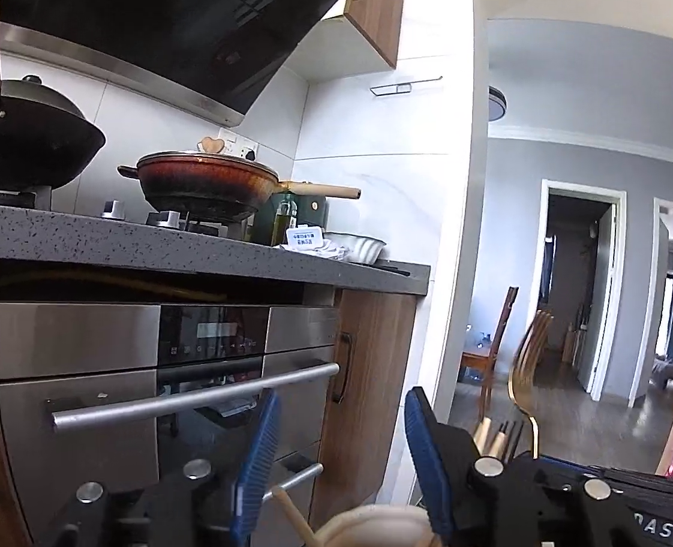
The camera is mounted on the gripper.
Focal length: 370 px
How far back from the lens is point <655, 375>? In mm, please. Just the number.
3354

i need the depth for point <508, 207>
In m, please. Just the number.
3.390

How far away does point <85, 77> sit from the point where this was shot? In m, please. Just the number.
0.683

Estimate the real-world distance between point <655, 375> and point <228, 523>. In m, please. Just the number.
5.471

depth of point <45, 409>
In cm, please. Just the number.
26.9

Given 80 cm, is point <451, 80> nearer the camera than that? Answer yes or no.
No

